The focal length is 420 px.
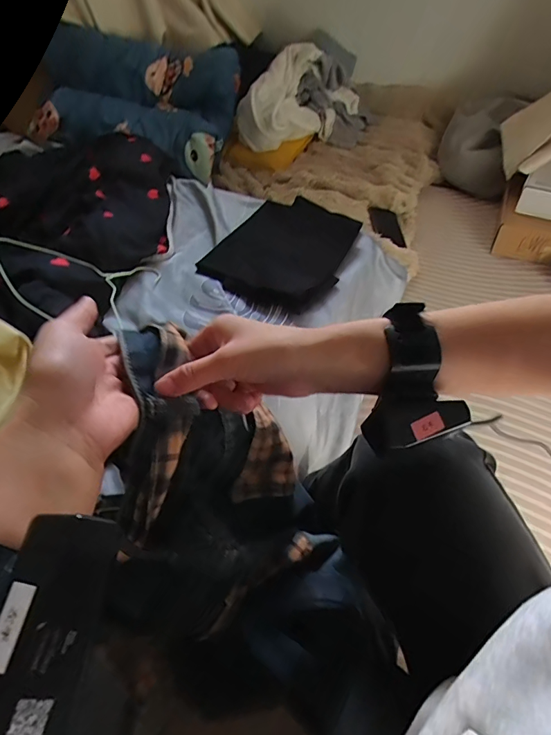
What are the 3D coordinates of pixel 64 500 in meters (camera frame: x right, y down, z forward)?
(-0.092, 0.058, 0.186)

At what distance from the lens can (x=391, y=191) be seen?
113.0 centimetres

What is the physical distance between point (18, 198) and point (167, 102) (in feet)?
1.933

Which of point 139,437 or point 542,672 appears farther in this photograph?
point 139,437

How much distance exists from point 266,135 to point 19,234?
0.747 metres

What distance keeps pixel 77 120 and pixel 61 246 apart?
0.626 m

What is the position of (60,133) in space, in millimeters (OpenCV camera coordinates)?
(-619, -675, 1223)

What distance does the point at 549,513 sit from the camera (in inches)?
20.22

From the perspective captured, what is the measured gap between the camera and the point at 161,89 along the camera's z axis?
4.152 ft

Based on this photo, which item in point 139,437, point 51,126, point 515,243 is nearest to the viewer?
point 139,437

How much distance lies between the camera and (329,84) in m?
1.296

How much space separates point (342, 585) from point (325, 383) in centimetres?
26.9

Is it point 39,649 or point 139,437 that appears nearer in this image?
point 39,649

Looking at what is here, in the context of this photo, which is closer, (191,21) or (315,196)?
(315,196)

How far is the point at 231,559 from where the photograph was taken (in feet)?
1.130

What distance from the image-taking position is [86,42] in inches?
49.75

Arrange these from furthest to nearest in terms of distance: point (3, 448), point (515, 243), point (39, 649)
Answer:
1. point (515, 243)
2. point (3, 448)
3. point (39, 649)

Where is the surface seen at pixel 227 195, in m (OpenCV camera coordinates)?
(-0.114, -0.408, 1.006)

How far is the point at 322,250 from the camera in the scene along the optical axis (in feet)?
2.673

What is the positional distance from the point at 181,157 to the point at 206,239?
432mm

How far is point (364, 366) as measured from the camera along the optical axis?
0.287 metres

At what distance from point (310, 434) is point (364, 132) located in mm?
1070

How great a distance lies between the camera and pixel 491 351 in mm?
286
